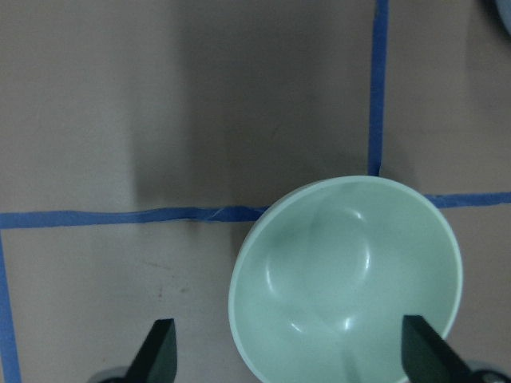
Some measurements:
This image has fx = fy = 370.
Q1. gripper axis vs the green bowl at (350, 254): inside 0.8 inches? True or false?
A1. False

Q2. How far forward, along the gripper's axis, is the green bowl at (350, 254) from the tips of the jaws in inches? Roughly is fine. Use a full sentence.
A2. The forward distance from the fingertips along the approach axis to the green bowl at (350, 254) is 3 inches.

